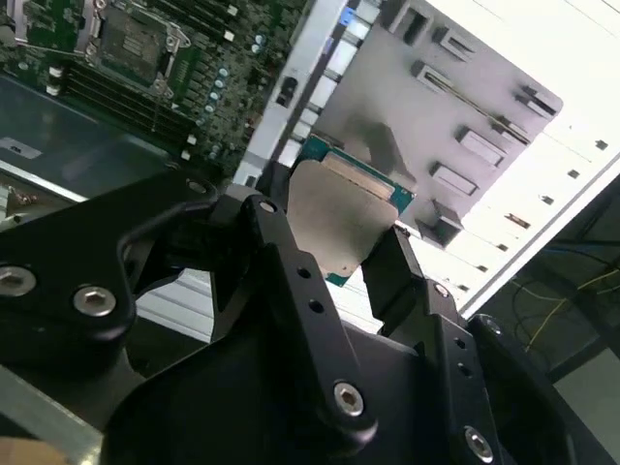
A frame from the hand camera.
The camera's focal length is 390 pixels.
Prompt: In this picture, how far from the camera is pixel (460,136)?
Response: around 42.5 centimeters

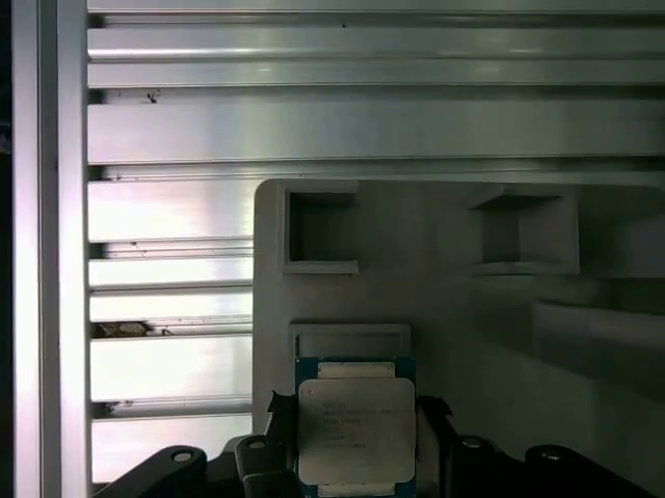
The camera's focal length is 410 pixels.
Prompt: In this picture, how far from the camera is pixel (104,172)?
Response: around 21.1 centimeters

